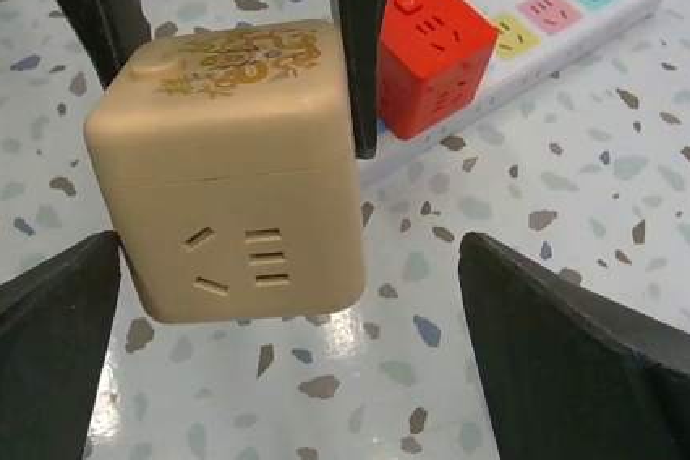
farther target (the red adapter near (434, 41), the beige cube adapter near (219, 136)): the red adapter
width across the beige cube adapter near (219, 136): 5.4 cm
